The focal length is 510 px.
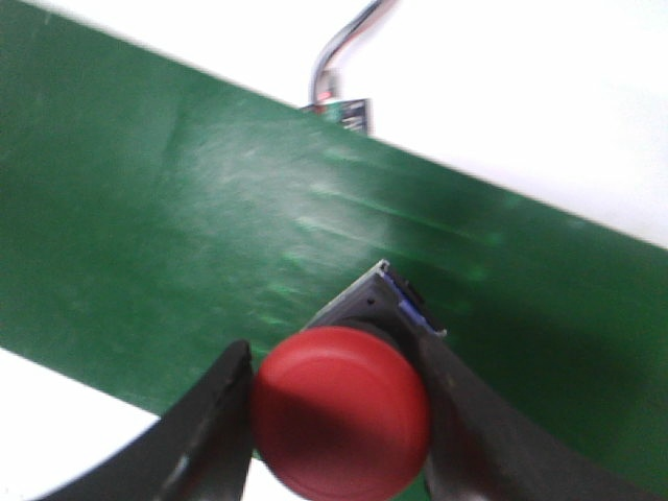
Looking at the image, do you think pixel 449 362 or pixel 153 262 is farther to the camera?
pixel 153 262

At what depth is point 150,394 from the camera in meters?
0.230

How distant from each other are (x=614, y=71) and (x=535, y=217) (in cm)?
11.1

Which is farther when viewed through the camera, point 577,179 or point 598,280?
point 577,179

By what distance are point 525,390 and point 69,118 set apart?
8.72 inches

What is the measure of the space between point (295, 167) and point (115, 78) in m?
0.085

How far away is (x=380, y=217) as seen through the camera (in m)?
0.207

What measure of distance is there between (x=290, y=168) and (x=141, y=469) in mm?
154

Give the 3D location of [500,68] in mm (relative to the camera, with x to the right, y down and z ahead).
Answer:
(86, -86, 261)

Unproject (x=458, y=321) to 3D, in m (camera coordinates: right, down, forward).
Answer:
(0.052, 0.034, 0.208)

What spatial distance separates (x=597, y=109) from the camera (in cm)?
25.8

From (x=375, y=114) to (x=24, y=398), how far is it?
27.4 centimetres

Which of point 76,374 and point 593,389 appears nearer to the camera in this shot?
point 593,389

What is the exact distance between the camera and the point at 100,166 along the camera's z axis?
222mm

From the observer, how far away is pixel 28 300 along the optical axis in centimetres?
23.5

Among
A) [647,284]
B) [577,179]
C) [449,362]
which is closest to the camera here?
[449,362]

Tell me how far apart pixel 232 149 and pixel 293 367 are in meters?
0.133

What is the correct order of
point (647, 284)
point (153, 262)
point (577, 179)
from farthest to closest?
point (577, 179)
point (153, 262)
point (647, 284)

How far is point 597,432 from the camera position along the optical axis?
0.207 m

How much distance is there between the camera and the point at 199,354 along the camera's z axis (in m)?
0.225

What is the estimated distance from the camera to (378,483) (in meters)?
0.098

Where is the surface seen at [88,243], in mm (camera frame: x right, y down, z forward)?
(-106, 2, 227)

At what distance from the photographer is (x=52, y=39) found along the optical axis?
0.716ft
